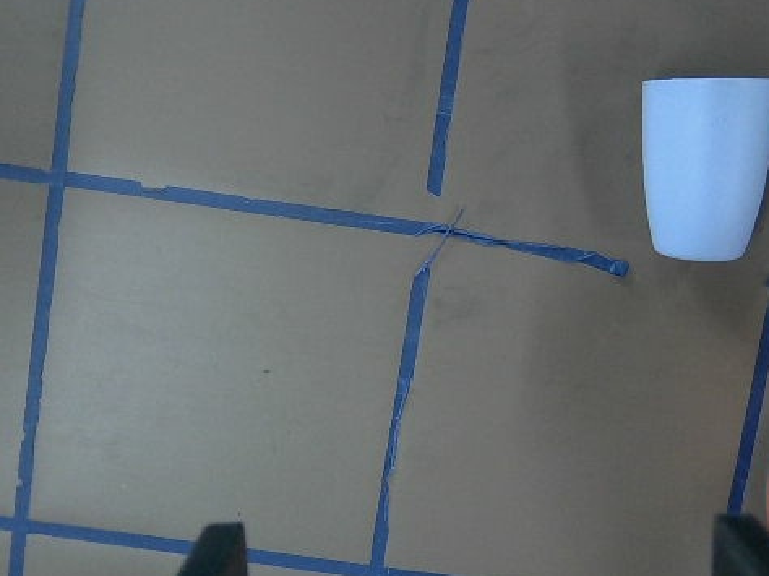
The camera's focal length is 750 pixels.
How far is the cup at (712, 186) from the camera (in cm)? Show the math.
Real size ≈ 10.5 cm
Opposite edges: (712, 78), (712, 260)
Size in pixels = 260 − 78 = 182 px
Depth = focal length × real size / size in pixels = 750 × 10.5 / 182 = 43.3 cm
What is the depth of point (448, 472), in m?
0.51
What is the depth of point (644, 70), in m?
0.49
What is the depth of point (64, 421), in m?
0.51
